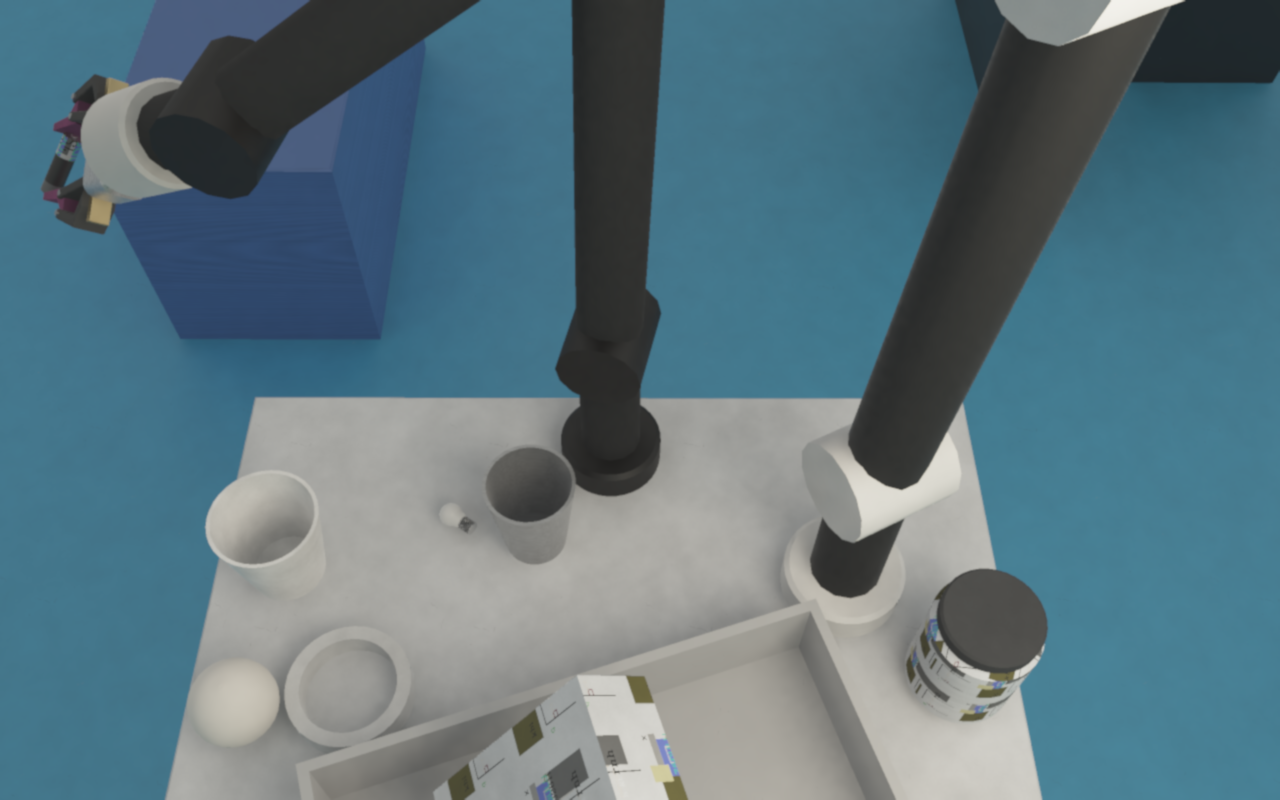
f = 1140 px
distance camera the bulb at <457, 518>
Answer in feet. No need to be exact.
3
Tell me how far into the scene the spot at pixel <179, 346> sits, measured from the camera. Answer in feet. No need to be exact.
7
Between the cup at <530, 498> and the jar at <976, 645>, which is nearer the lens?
jar
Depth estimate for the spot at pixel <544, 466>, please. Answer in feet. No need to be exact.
3
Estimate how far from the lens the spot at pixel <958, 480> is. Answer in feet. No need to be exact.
3
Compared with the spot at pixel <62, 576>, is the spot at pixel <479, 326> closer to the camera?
no
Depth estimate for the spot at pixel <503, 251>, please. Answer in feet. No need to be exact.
7
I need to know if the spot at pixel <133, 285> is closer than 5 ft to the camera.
no
